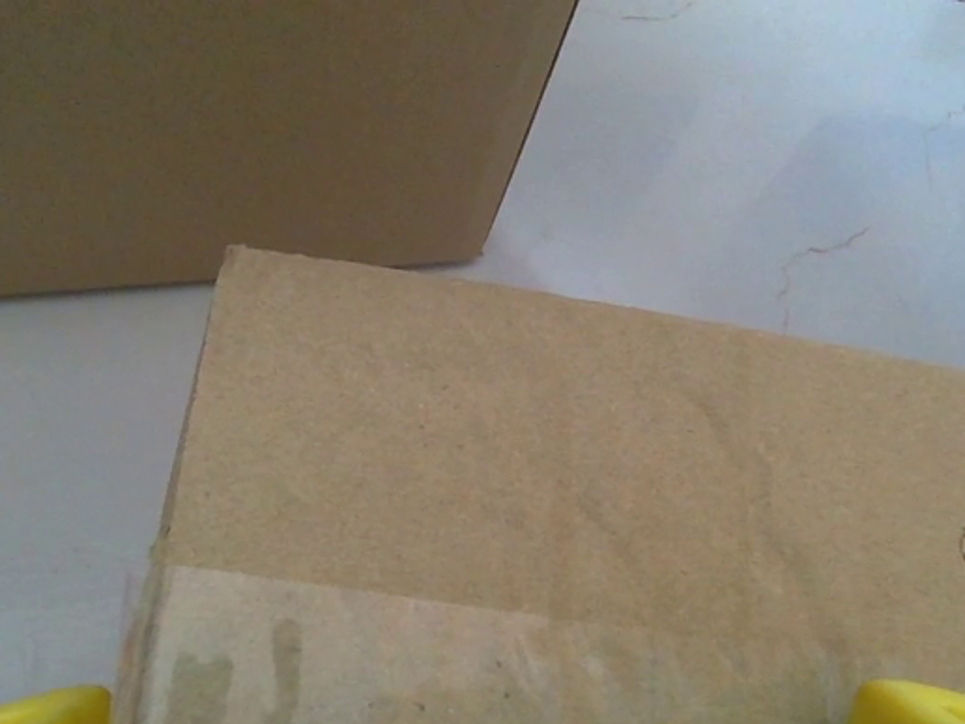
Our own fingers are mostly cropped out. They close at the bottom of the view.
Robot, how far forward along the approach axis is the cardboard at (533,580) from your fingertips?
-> 0.010 m
